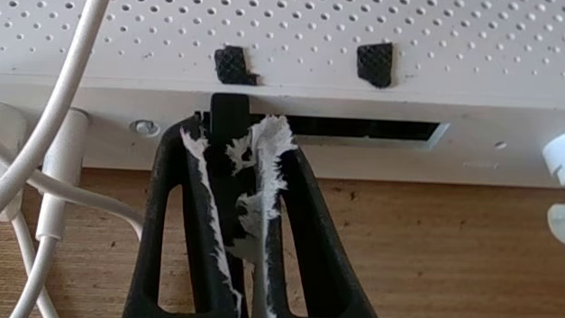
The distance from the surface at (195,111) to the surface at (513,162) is 7.9 centimetres.
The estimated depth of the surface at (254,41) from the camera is 12.9 centimetres.
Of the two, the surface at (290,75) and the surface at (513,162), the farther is the surface at (513,162).
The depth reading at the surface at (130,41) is 12.3 centimetres.
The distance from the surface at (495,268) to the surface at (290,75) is 6.7 centimetres.
